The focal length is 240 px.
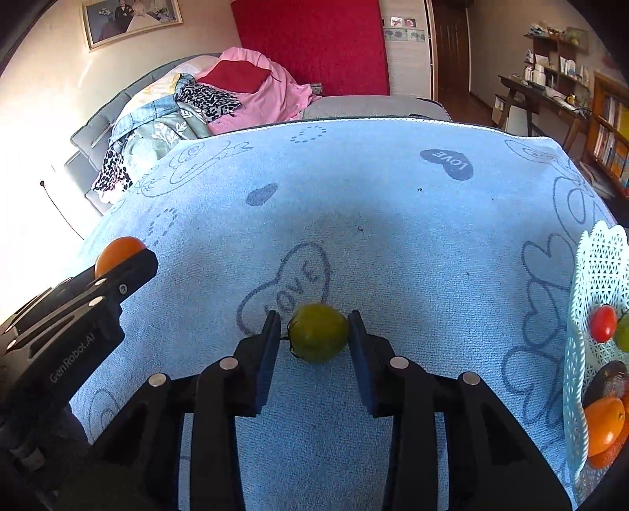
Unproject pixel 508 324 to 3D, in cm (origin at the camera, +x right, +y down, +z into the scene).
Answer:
(12.7, 4.3, 11.3)

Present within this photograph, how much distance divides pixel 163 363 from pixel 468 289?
0.22 m

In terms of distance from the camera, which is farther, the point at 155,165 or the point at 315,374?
the point at 155,165

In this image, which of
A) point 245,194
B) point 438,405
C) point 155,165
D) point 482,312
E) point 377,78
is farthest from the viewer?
point 377,78

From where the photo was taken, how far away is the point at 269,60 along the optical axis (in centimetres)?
149.9

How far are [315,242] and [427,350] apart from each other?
114mm

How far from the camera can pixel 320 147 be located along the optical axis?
297 mm

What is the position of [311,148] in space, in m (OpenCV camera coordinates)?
(0.000, -0.147, 0.302)

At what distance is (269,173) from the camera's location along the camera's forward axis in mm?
268

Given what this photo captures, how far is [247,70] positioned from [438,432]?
197.1cm

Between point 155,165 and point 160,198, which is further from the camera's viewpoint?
point 155,165

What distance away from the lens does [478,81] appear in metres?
2.72

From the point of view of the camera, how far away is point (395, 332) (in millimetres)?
132

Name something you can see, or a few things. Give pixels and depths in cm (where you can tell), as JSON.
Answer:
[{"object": "red fruit", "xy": [604, 323]}, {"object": "green fruit", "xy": [319, 338], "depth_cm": 10.5}, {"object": "white lattice basket", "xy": [598, 275]}]

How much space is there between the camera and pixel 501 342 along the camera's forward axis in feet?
0.35

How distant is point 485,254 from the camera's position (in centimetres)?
15.0

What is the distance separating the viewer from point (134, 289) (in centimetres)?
10.7

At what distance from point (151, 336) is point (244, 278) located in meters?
0.09
